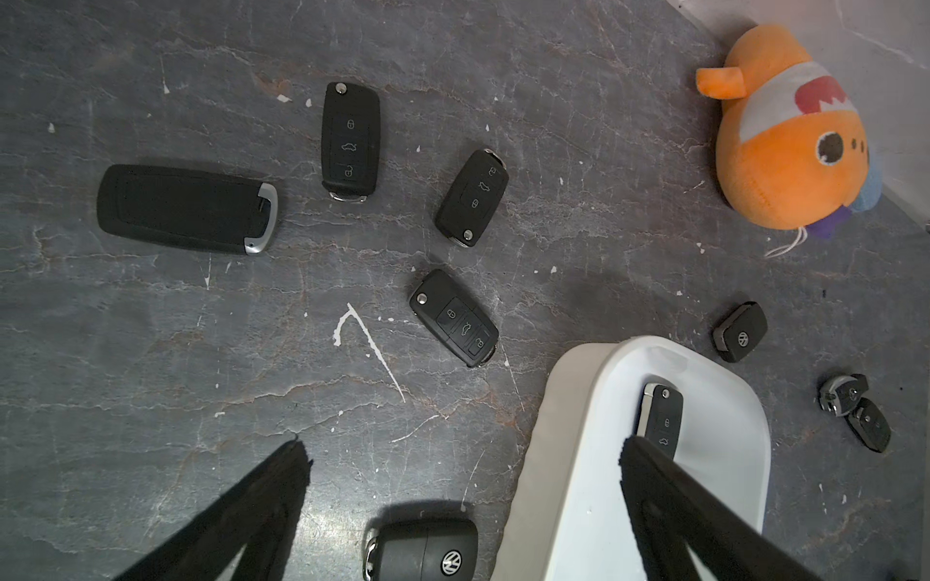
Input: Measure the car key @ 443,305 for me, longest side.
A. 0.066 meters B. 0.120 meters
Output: A. 0.066 meters
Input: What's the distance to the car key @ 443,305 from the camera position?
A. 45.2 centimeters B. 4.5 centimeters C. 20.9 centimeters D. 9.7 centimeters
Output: C. 20.9 centimeters
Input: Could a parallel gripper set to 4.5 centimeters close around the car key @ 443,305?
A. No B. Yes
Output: B. Yes
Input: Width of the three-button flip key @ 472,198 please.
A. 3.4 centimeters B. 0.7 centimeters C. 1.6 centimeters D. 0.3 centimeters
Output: A. 3.4 centimeters
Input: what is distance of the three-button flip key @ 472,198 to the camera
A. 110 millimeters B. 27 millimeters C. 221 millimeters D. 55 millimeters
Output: C. 221 millimeters
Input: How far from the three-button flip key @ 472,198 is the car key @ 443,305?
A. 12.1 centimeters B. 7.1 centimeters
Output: B. 7.1 centimeters
